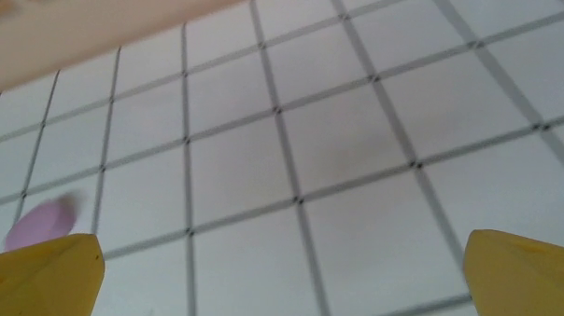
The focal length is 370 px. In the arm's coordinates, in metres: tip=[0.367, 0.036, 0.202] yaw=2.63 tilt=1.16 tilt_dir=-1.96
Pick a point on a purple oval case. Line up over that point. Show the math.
Purple oval case: pixel (39, 222)
Going straight down, the gripper lands: below the image
Gap right in the image ~ -0.285 m
Gap up in the image ~ 0.109 m
Image right, in the arm's axes = (cos(yaw), sin(yaw)) = (cos(2.63), sin(2.63)) = (-0.872, 0.490)
Image up, in the arm's axes = (-sin(yaw), cos(yaw)) = (-0.490, -0.872)
Move = gap right * image right + gap up * image up = -0.285 * (-0.872, 0.490) + 0.109 * (-0.490, -0.872) = (0.195, -0.235) m
New position = tip + move = (0.367, 0.036) + (0.195, -0.235) = (0.562, -0.199) m
Length of the move = sqrt(0.195**2 + (-0.235)**2) = 0.305 m
Lined up already (within 0.02 m)? 0.305 >= 0.02, so no
